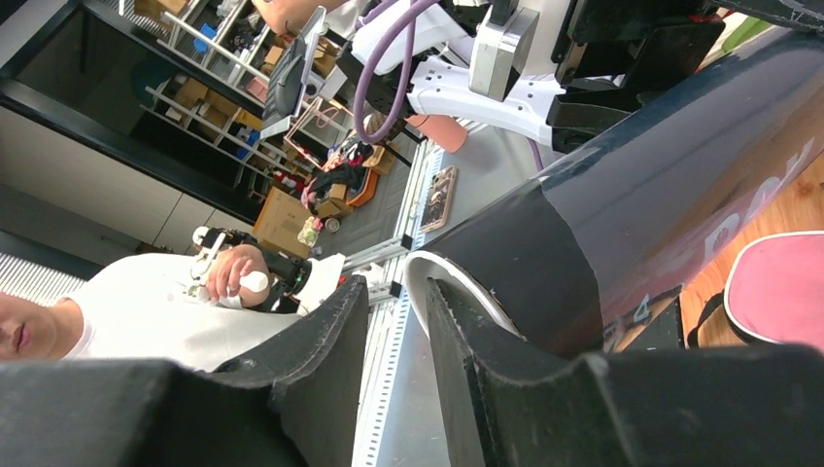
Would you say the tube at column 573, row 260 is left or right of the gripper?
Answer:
For the tube at column 573, row 260, it's right.
